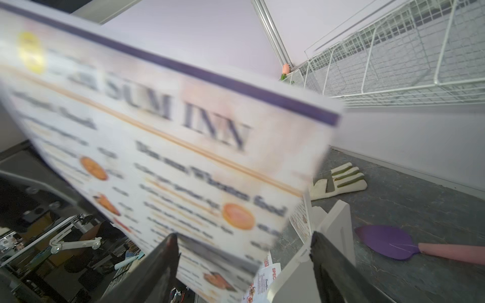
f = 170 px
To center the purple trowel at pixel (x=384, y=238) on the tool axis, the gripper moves 12 in right and 10 in down.
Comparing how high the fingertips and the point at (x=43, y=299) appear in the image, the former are higher.
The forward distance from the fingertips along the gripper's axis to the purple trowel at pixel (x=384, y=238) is 7 in.
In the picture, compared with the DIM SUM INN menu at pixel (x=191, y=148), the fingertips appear lower.
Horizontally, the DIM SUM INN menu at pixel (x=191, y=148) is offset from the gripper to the left.
